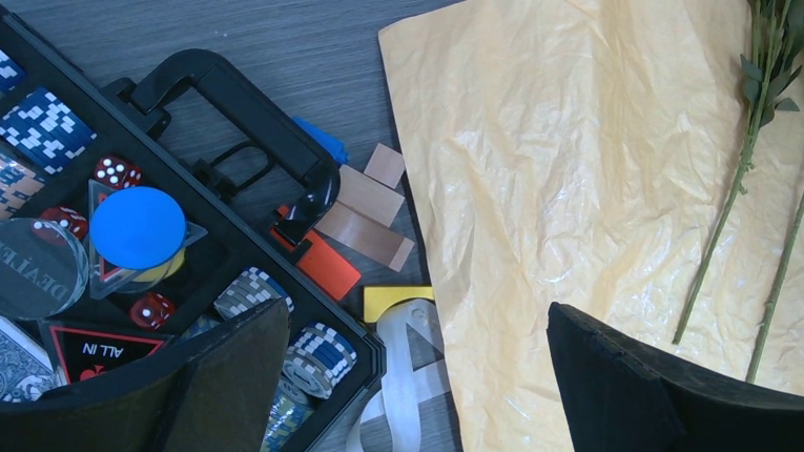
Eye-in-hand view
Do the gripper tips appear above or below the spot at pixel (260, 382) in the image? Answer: The gripper tips appear above the spot at pixel (260, 382) in the image.
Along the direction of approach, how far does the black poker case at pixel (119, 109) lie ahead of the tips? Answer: The gripper's remaining advance to be level with the black poker case is 6.3 inches.
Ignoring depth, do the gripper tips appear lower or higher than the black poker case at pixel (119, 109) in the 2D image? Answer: The gripper tips are lower in the 2D image.
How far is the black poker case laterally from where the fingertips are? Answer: Seen from the wrist camera, the black poker case is offset from the fingertips by 7.1 inches to the left.
